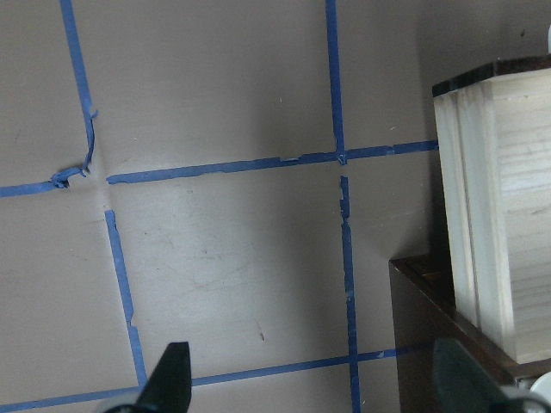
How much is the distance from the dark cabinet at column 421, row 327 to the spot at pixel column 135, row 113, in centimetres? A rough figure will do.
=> around 34 centimeters
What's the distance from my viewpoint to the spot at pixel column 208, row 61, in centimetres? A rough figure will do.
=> around 38 centimeters
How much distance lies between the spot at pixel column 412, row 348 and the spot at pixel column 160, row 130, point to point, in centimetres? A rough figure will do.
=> around 34 centimeters
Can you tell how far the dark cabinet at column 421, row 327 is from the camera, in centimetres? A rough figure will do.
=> around 38 centimeters
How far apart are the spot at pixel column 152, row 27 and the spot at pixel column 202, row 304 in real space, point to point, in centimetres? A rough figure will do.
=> around 28 centimeters
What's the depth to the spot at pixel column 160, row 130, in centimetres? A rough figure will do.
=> around 39 centimeters
